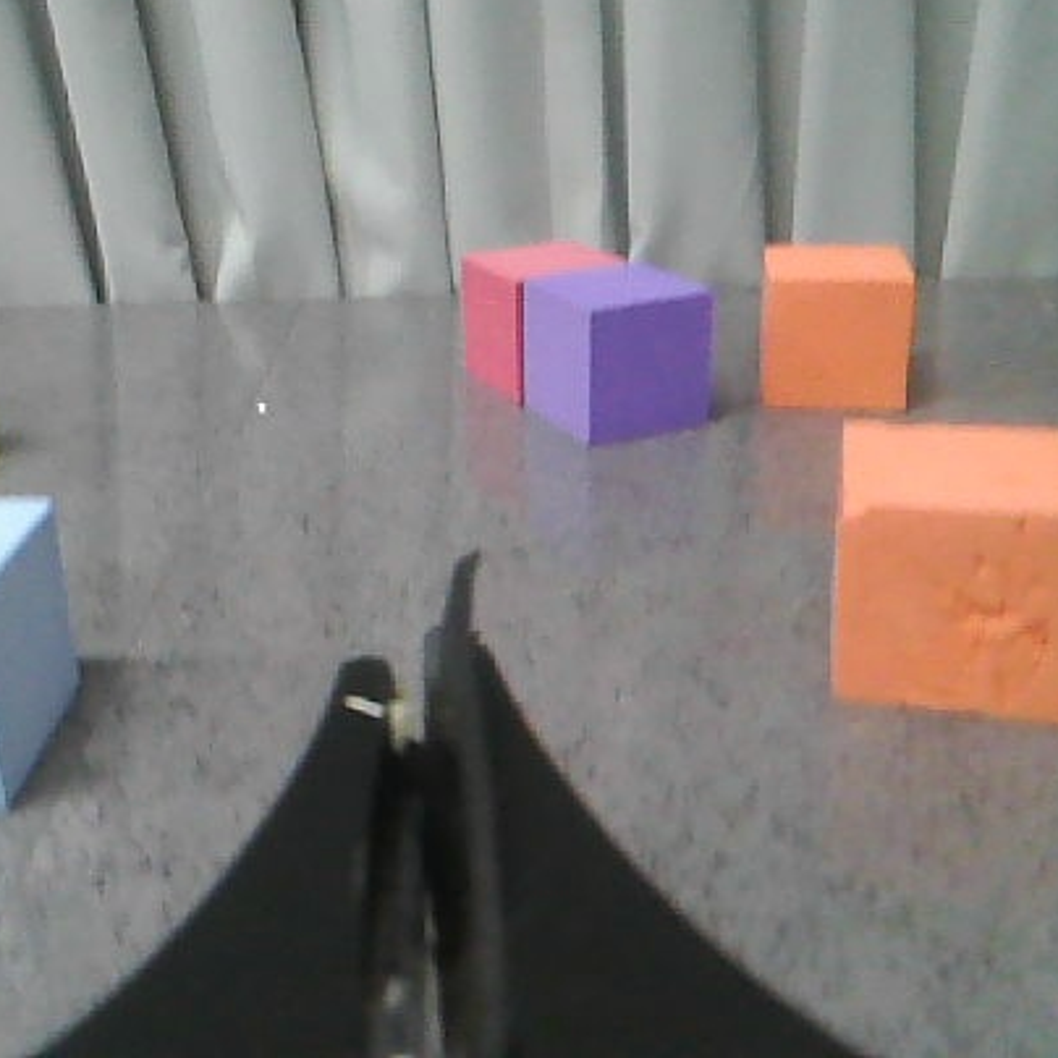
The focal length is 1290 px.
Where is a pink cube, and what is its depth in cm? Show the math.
Pixel: (493, 273)
Opposite edges: (466, 368), (555, 242)
Span in the image = sqrt((555 - 466)**2 + (368 - 242)**2) = 154 px
True span ~ 7.5 cm
Depth = focal length * true span / span in the image = 1290 * 7.5 / 154 = 62.8 cm
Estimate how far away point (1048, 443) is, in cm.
36.5
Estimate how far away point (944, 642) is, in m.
0.34
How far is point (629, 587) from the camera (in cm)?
42.3
